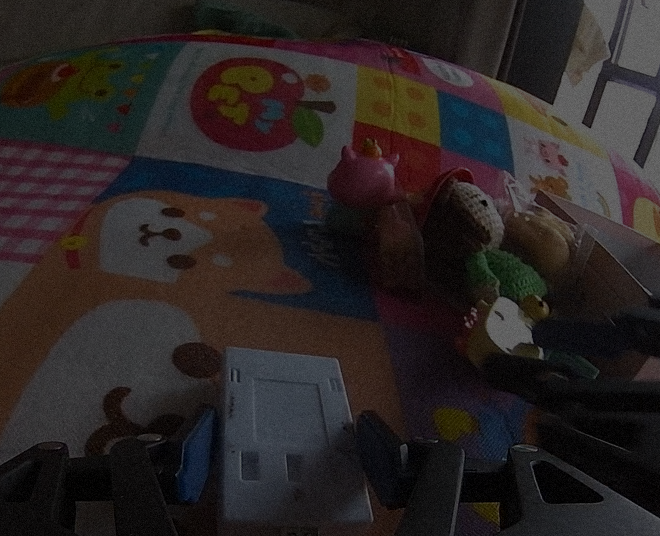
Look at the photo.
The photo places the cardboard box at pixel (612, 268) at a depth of 27.7 cm.
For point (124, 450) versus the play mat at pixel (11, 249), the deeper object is the play mat at pixel (11, 249).
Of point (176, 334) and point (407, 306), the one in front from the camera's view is point (176, 334).
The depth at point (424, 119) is 49.0 cm.
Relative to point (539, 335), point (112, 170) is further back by 14.0 cm.
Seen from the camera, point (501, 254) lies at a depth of 29.1 cm.
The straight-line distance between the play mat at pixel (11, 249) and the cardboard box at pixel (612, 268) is 39.7 cm.
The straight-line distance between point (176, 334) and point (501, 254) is 21.2 cm.
